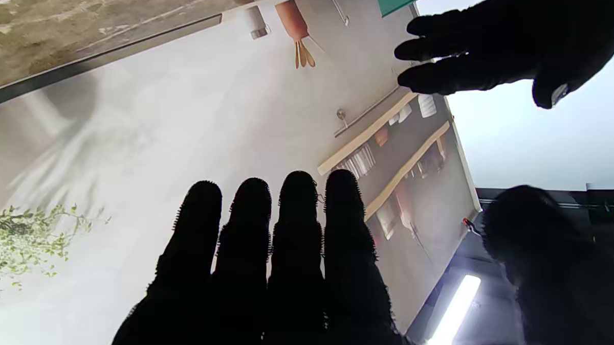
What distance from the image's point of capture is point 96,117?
1.605ft

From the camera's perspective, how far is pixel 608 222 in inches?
101.90

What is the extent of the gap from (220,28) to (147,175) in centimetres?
36.7

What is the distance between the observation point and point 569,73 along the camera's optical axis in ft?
0.677

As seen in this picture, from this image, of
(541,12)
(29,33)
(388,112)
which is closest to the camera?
(541,12)

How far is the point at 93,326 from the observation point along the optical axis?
49.6cm

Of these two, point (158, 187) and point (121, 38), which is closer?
point (121, 38)

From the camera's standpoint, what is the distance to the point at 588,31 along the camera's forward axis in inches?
7.90

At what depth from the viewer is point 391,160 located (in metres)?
0.977

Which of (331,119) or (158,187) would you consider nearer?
(158,187)

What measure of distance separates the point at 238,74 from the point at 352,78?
37.4 centimetres

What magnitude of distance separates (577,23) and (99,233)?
0.686m

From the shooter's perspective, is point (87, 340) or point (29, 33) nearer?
point (29, 33)

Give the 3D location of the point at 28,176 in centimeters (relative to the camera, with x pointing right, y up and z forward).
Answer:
(-45.9, -0.6, 43.1)

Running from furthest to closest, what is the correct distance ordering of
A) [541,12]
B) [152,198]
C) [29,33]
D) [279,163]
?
[279,163]
[152,198]
[29,33]
[541,12]

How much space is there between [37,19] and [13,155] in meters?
0.279

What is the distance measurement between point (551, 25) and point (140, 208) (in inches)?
25.14

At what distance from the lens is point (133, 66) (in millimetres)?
526

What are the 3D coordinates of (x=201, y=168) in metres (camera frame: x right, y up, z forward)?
(-0.235, 0.009, 0.613)

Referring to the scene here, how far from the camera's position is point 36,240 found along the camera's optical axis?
1.443 feet

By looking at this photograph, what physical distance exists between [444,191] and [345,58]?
73.6 cm

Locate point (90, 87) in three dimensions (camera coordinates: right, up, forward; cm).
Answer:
(-39.1, 15.5, 48.2)

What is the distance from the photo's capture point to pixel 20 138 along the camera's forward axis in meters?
0.422
